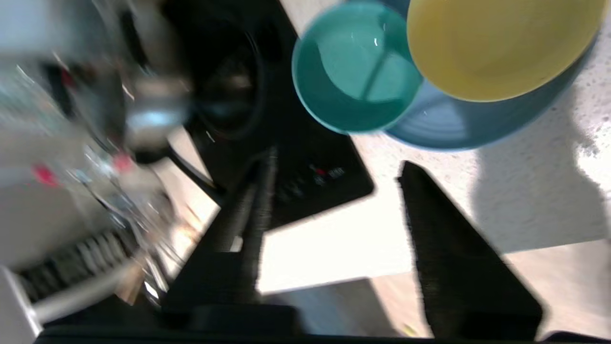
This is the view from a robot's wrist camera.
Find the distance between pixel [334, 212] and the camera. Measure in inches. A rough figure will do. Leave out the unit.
16

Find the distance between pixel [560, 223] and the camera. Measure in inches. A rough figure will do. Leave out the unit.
10

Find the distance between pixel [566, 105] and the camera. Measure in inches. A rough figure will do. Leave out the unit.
9

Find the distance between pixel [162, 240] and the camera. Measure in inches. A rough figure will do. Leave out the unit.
28

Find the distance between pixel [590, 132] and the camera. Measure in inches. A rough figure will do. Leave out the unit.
9

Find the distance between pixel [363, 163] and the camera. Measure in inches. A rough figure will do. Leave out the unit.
14

